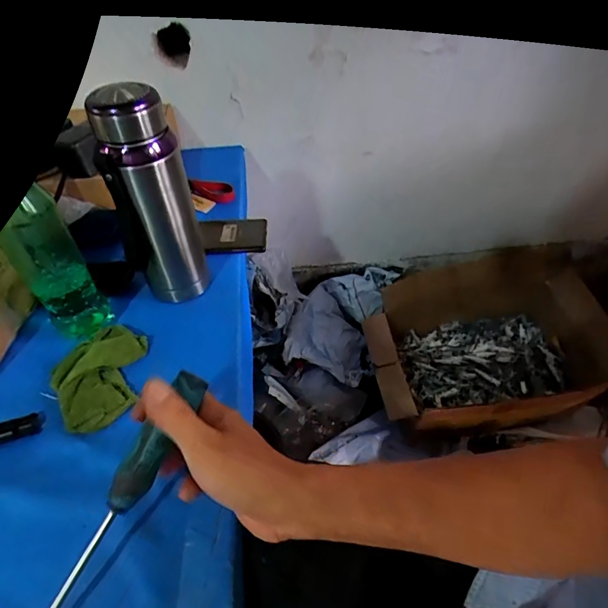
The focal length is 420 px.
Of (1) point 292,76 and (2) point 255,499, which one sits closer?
(2) point 255,499

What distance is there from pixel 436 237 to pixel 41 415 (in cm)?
104.7

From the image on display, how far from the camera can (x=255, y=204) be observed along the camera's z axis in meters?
1.000

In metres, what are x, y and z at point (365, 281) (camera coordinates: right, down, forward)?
(0.155, -0.056, 1.060)

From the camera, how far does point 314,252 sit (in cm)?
109.2

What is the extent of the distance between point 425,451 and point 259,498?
93.6 centimetres

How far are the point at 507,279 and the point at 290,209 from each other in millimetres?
599

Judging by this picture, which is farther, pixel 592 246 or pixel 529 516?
pixel 592 246

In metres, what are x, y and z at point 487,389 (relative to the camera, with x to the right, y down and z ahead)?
(0.434, 0.203, 1.004)

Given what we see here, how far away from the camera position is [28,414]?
42.2 cm

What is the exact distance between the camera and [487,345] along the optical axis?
3.506ft

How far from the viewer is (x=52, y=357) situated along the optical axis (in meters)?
0.481

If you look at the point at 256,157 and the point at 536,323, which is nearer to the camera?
the point at 256,157

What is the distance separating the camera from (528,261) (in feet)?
3.598

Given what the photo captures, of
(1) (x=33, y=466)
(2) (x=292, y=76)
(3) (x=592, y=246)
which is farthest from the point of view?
(3) (x=592, y=246)

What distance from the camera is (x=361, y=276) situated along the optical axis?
107.1cm

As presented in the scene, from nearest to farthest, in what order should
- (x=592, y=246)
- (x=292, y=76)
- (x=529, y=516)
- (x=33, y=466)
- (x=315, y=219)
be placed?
(x=529, y=516) → (x=33, y=466) → (x=292, y=76) → (x=315, y=219) → (x=592, y=246)

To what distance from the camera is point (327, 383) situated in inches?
42.08

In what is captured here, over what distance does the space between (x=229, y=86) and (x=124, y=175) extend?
0.452 metres

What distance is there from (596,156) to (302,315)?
0.699 m

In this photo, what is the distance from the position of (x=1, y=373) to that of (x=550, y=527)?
53.6cm

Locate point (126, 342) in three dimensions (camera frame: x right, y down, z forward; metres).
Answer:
(-0.198, 0.043, 0.475)

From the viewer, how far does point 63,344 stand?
49.5cm
